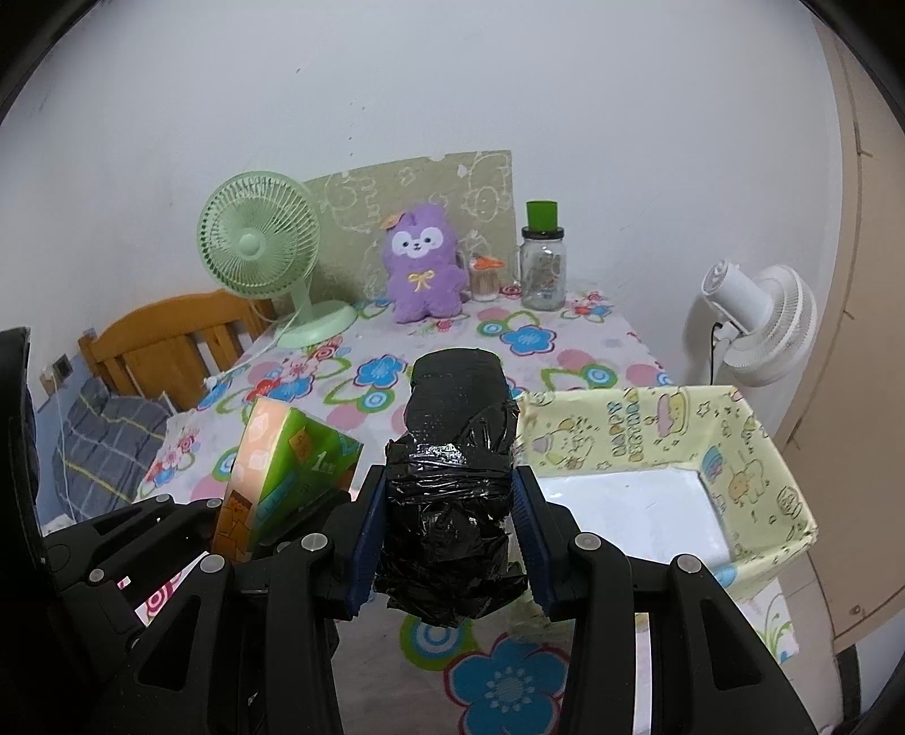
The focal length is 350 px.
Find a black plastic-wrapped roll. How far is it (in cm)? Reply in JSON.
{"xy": [444, 570], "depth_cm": 10.0}
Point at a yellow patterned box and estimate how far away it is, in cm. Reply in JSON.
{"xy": [705, 429], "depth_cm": 23.9}
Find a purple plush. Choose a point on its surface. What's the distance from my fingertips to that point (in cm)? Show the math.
Where the fingertips would meet: at (452, 483), depth ≈ 12.9 cm
Purple plush: at (425, 284), depth ≈ 56.9 cm
Ahead = object depth - fingertip depth = 56.9 - 12.9 = 44.0 cm
Right of the fingertips ≈ -4.2 cm
Down from the fingertips ≈ -21.0 cm
Total distance = √(ahead² + right² + down²) = √(44.0² + (-4.2)² + (-21.0)²) = 48.9 cm
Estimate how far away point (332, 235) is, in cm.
64.8
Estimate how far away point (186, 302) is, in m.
0.681
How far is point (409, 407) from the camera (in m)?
0.131
